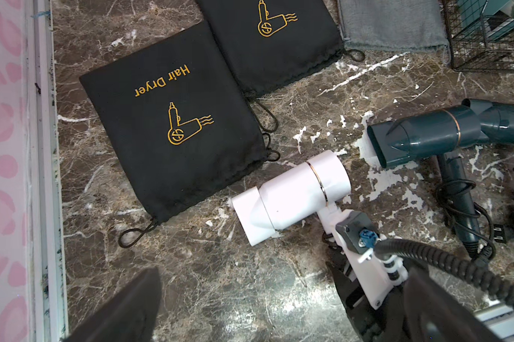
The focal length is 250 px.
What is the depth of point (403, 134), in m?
0.379
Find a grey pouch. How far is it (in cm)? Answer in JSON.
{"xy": [387, 1], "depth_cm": 48.1}
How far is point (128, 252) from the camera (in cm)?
35.8
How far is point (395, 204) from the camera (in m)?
0.416
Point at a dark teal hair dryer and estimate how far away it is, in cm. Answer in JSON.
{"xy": [428, 134], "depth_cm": 37.8}
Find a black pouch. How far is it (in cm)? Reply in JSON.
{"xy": [176, 116], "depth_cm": 40.0}
